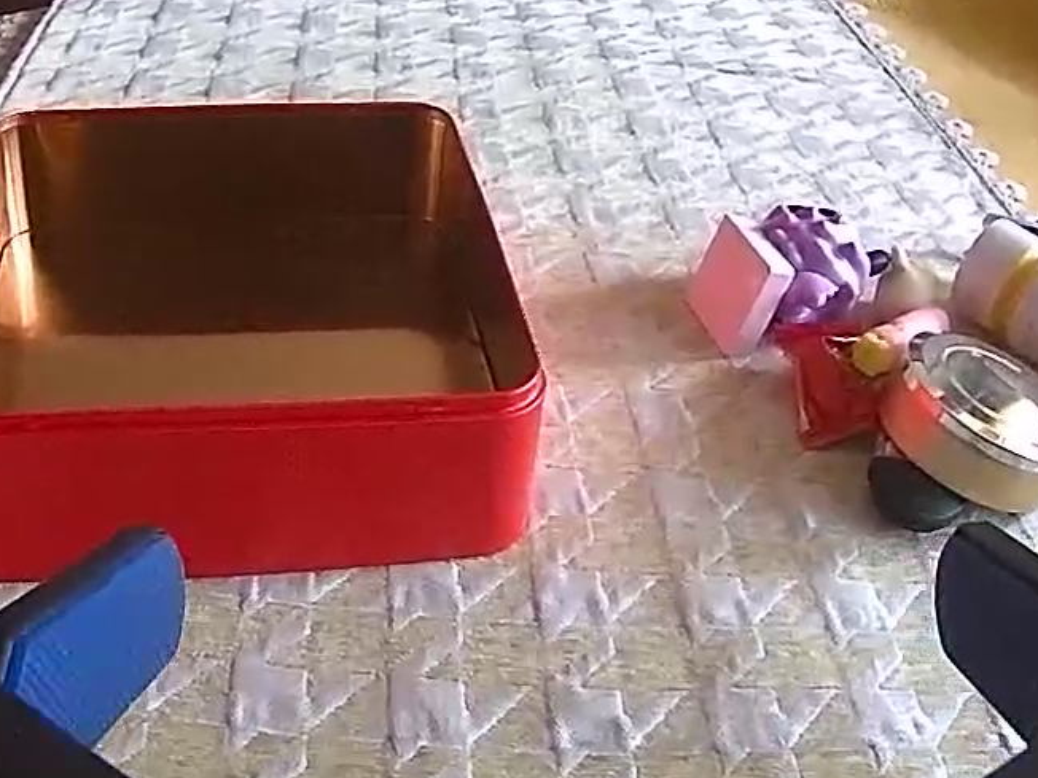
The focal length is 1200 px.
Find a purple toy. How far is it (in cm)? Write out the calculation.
Pixel: (835, 277)
Endpoints: (810, 205), (829, 322)
Size in pixels = √((829 − 810)² + (322 − 205)²) = 119 px
Actual size ≈ 4.6 cm
Depth = focal length × actual size ÷ size in pixels = 1200 × 4.6 ÷ 119 = 46.4 cm
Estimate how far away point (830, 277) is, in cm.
45.5
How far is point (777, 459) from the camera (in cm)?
41.2
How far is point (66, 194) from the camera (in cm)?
45.0
